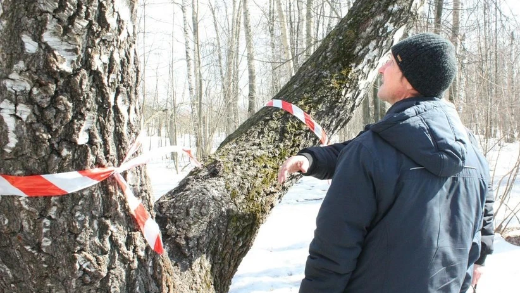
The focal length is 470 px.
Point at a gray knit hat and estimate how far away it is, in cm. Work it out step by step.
Pixel: (427, 63)
Edges: (405, 39), (448, 87)
Size in the image = sqrt((448 - 405)**2 + (87 - 39)**2) = 64 px
Physical size ~ 21.3 cm
Depth = focal length * physical size / size in the image = 470 * 21.3 / 64 = 156.4 cm
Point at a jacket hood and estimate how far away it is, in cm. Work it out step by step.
Pixel: (426, 134)
Edges: (388, 110), (465, 157)
Size in the image = sqrt((465 - 388)**2 + (157 - 110)**2) = 90 px
Physical size ~ 28.1 cm
Depth = focal length * physical size / size in the image = 470 * 28.1 / 90 = 146.7 cm
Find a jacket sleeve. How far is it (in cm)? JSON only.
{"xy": [336, 237], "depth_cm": 145.4}
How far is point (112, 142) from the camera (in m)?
1.35
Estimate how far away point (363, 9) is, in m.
2.21
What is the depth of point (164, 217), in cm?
171.7
